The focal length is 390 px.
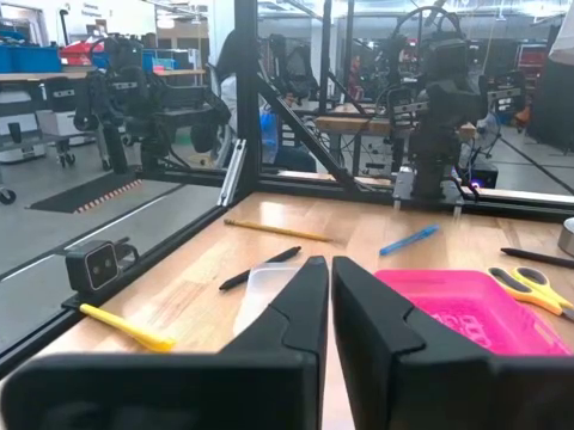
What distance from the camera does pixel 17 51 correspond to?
9.509 ft

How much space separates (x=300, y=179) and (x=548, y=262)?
473 millimetres

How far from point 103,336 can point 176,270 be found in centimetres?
13.7

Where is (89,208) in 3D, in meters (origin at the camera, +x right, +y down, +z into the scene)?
(-1.514, -0.051, 2.985)

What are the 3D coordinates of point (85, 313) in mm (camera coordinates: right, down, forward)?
(-206, 101, 399)

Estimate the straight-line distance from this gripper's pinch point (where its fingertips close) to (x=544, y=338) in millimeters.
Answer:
331

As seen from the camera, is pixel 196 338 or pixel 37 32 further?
pixel 37 32

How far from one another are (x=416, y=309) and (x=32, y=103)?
14.252ft

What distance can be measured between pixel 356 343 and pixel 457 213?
675 mm

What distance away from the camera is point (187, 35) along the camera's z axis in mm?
4561

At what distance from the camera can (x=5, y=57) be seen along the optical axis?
286.3 centimetres

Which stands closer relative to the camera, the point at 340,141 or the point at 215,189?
the point at 215,189

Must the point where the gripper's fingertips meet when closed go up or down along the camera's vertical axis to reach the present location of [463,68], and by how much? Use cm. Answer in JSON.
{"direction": "up", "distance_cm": 22.9}

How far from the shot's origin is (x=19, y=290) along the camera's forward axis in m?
1.898

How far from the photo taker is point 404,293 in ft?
1.420

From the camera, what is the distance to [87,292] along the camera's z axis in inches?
16.41

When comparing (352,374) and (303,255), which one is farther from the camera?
(303,255)

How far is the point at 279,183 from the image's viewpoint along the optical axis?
817 mm

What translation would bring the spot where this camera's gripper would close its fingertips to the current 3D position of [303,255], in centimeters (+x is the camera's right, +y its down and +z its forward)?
(1.0, 3.8, 43.4)

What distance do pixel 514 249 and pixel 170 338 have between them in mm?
495

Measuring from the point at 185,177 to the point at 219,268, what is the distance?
415 mm

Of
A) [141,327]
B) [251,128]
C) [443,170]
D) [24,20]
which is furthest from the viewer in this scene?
[24,20]

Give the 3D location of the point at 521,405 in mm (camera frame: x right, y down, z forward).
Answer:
(21, 17, 34)

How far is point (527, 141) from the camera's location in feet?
16.815

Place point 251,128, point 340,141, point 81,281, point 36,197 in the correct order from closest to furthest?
1. point 81,281
2. point 251,128
3. point 340,141
4. point 36,197

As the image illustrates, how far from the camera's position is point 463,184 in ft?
2.488

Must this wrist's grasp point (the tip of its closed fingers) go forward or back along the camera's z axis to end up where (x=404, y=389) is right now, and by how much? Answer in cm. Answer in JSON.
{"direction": "back", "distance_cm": 5.1}
